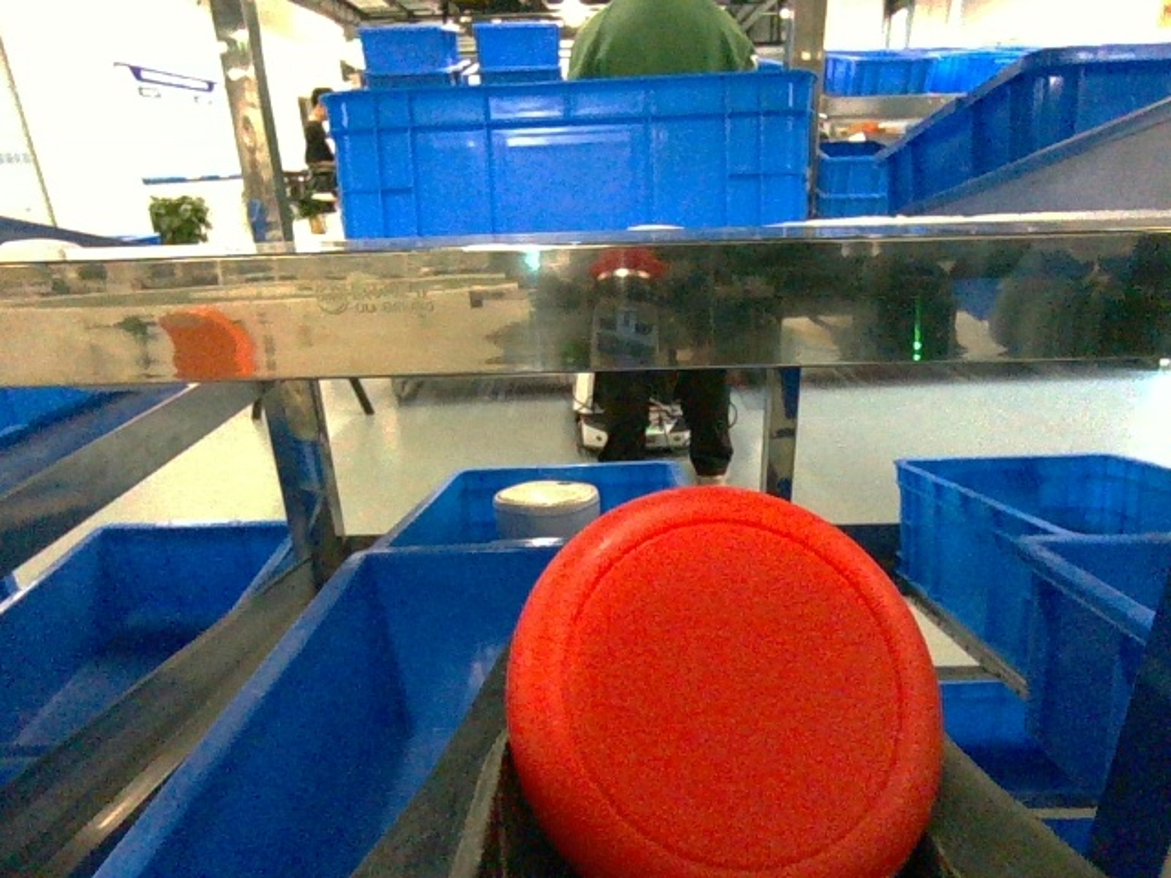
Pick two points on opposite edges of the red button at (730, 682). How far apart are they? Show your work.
Real span ≈ 3.9 cm
Edge pixels: (507, 682), (937, 682)
Span in pixels = 937 - 507 = 430 px
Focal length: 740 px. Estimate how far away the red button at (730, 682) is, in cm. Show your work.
Depth = focal length * real span / span in pixels = 740 * 3.9 / 430 = 6.7 cm
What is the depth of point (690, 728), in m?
0.063
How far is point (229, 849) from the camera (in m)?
0.360
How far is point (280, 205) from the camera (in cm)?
89.2
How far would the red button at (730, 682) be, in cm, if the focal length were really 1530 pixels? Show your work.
Depth = focal length * real span / span in pixels = 1530 * 3.9 / 430 = 13.9 cm
